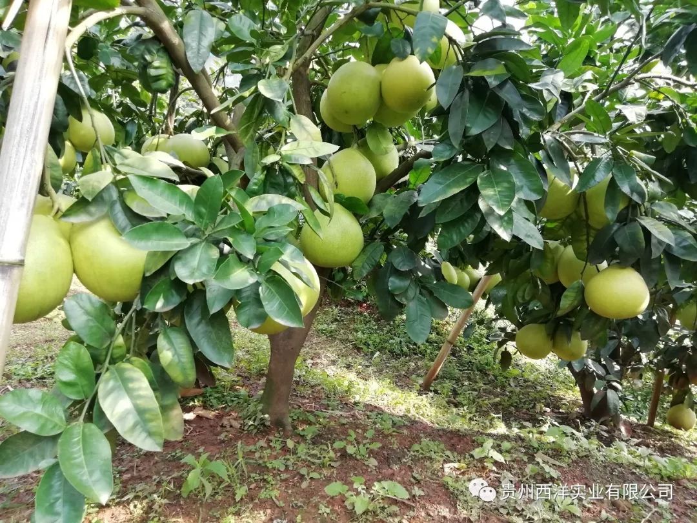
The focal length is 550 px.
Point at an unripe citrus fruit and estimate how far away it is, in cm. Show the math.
Position in the image: (43, 271)
Edges: (33, 320), (51, 219)
Apparent size = sqrt((51 - 33)^2 + (320 - 219)^2) = 103 px
True size: about 14.1 cm
Distance from the camera = focal length * true size / apparent size = 550 * 14.1 / 103 = 75.3 cm
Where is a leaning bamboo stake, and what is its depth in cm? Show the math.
Position in the image: (454, 334)
Edges: (424, 389), (488, 276)
Apparent size = sqrt((488 - 424)^2 + (389 - 276)^2) = 130 px
True size: about 71.2 cm
Distance from the camera = focal length * true size / apparent size = 550 * 71.2 / 130 = 301.2 cm
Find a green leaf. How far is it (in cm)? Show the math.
Position in the image: (131, 406)
Edges: (111, 367), (155, 451)
Apparent size = sqrt((155 - 111)^2 + (451 - 367)^2) = 95 px
True size: about 13.2 cm
Distance from the camera = focal length * true size / apparent size = 550 * 13.2 / 95 = 76.4 cm
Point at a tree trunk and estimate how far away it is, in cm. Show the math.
Position in the image: (286, 365)
Edges: (270, 423), (319, 270)
Apparent size = sqrt((319 - 270)^2 + (423 - 270)^2) = 161 px
True size: about 57.5 cm
Distance from the camera = focal length * true size / apparent size = 550 * 57.5 / 161 = 196.4 cm
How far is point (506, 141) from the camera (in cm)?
106.5
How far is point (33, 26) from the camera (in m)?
0.667
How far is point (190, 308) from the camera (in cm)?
85.5
